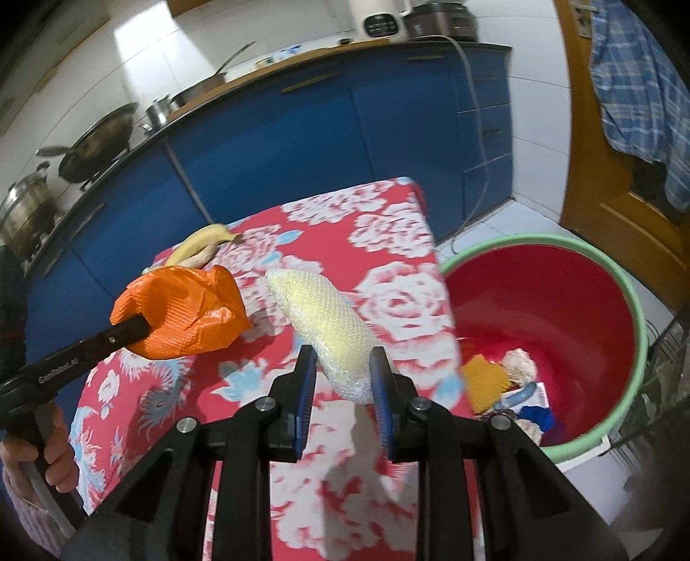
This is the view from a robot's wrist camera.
Please compare the spot at x=254, y=378 and the spot at x=198, y=267 and say which is nearer to the camera. Answer: the spot at x=254, y=378
The spot at x=289, y=288 is it farther from camera than the spot at x=221, y=146? Answer: no
Which is more close to camera, the spot at x=453, y=195 or the spot at x=341, y=124? Answer: the spot at x=341, y=124
Camera-to-spot at x=489, y=83 range? Round it. Spell it out. Answer: twenty-six inches
What's the distance between the spot at x=289, y=288 and the spot at x=198, y=267? Round it. Spell it out. Answer: twelve inches
Distance between the spot at x=489, y=83 and the spot at x=254, y=378 please
Round it. Spell it out. Answer: forty-six inches
